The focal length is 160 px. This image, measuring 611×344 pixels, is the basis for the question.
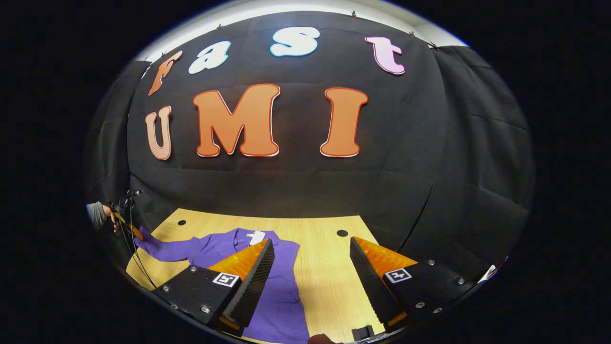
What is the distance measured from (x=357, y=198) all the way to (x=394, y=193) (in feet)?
0.625

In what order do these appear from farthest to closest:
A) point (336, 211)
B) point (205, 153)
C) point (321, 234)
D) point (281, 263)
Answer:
point (336, 211)
point (321, 234)
point (205, 153)
point (281, 263)

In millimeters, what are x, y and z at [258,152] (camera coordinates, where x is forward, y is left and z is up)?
(532, 174, 97)

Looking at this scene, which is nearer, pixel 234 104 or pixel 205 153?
pixel 234 104

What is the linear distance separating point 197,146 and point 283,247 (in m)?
0.564

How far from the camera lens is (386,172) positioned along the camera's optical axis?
0.610 meters

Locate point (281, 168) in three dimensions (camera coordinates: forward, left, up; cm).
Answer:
(57.7, 9.5, 3.4)

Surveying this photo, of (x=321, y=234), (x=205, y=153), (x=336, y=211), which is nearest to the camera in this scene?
(x=205, y=153)

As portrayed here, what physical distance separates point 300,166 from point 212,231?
0.521 metres

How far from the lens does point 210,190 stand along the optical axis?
0.606m

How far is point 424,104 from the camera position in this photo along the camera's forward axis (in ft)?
1.463

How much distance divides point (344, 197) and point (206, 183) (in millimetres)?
629

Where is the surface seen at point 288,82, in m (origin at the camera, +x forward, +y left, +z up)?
(0.417, 0.059, 0.350)

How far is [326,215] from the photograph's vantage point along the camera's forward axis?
0.733 metres

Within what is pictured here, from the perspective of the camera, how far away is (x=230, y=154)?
0.524 meters

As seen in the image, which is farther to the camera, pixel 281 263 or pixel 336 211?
pixel 336 211

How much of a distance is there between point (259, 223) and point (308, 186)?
0.312 m

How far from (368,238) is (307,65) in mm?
795

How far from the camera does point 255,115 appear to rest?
0.462 meters

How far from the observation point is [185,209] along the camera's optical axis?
0.657 m

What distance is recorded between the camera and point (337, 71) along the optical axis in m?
0.403

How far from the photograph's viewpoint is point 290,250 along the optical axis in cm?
49.8

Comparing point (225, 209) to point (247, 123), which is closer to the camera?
point (247, 123)
